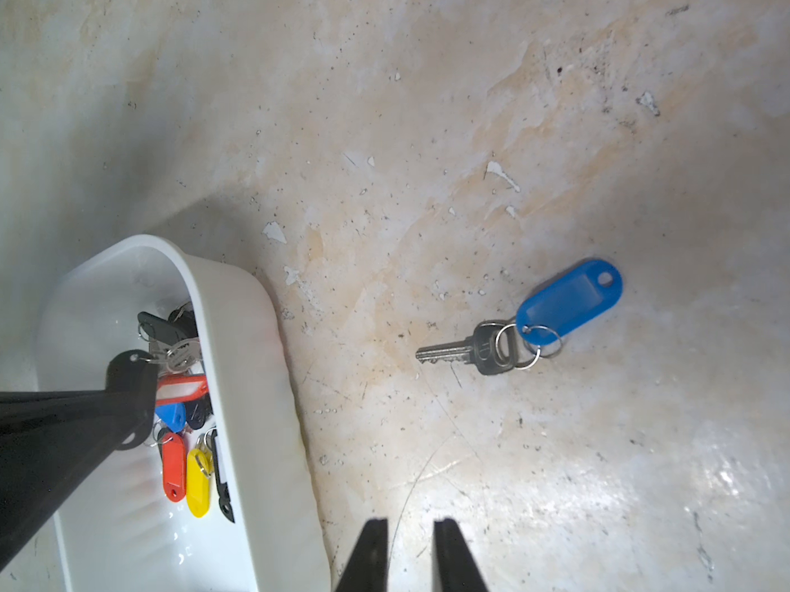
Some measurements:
| Cam-frame end effector up/down to face the blue tag at (582, 294) | up |
| the yellow-tagged key at (199, 458) separation from fingertips | 22 cm |
| TCP to the blue tag at (582, 294) along tool axis | 9 cm |
